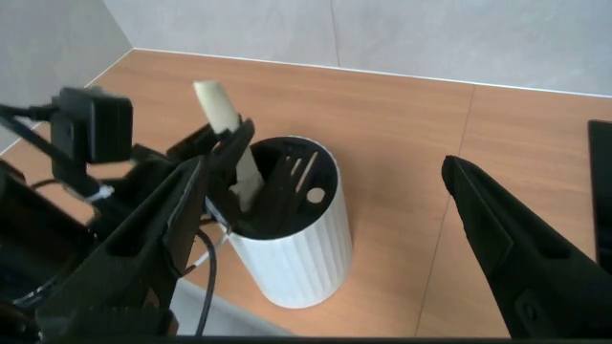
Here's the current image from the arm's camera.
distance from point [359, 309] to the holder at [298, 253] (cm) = 16.2
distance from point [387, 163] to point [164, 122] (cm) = 60.3
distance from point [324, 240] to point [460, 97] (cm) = 48.0
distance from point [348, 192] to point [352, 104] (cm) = 25.3
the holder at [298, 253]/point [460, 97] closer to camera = holder at [298, 253]
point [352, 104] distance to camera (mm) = 739
